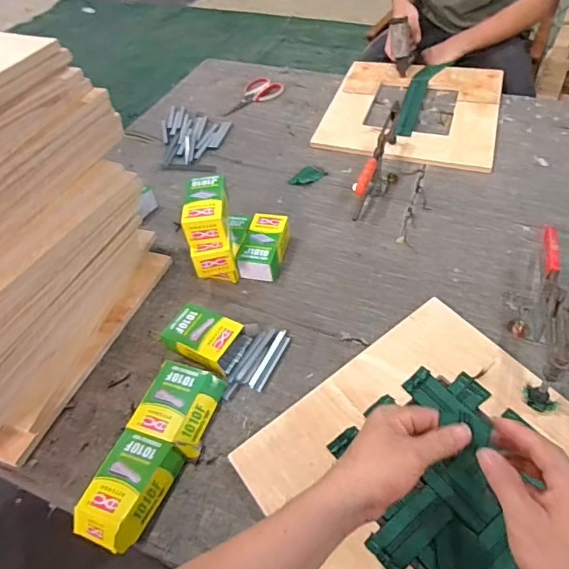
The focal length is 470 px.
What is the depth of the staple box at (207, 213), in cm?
79.2
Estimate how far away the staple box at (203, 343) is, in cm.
74.4
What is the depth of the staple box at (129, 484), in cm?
59.5
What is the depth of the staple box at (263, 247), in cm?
86.1
